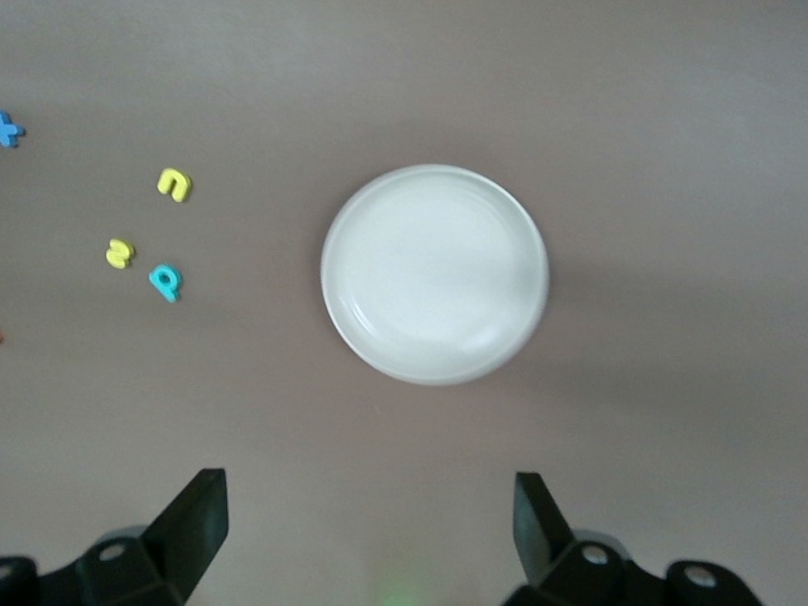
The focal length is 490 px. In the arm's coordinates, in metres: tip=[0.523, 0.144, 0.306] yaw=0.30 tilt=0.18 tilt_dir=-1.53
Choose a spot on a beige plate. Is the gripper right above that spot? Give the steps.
Beige plate: at (436, 273)
Going straight down, the gripper lands at: (407, 274)
Offset right in the image ≈ 0.027 m
Offset up in the image ≈ 0.001 m
Image right, in the arm's axes = (cos(yaw), sin(yaw)) = (cos(0.30), sin(0.30)) = (0.955, 0.296)
Image up, in the arm's axes = (-sin(yaw), cos(yaw)) = (-0.296, 0.955)
Move = offset right × image right + offset up × image up = 0.027 × (0.955, 0.296) + 0.001 × (-0.296, 0.955) = (0.025, 0.009) m
New position = tip + move = (0.523, 0.144) + (0.025, 0.009) = (0.548, 0.153) m
Distance to move = √(0.025² + 0.009²) = 0.027 m
Lined up (within 0.02 m)? 0.027 ≥ 0.02, so no
